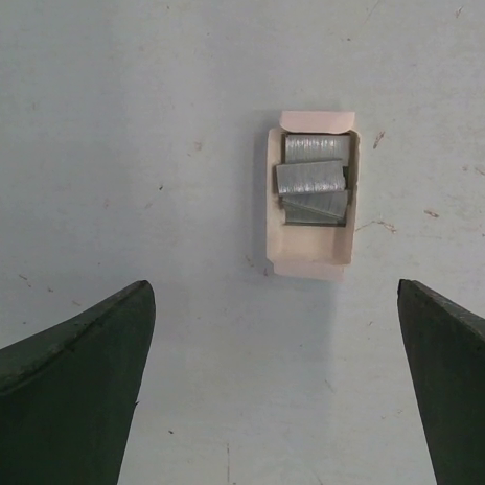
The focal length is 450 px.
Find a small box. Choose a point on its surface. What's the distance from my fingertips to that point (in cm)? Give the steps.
Where the fingertips would meet: pixel (275, 289), depth: about 14.9 cm
Small box: pixel (306, 249), depth: about 19.4 cm
Ahead = object depth - fingertip depth = 19.4 - 14.9 = 4.5 cm
Right of the fingertips: about 1.3 cm
Down from the fingertips: about -1.2 cm
Distance = sqrt(ahead^2 + right^2 + down^2) = sqrt(4.5^2 + 1.3^2 + (-1.2)^2) = 4.8 cm
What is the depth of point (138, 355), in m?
0.132
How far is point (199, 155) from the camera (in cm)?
19.7
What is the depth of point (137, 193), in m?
0.207
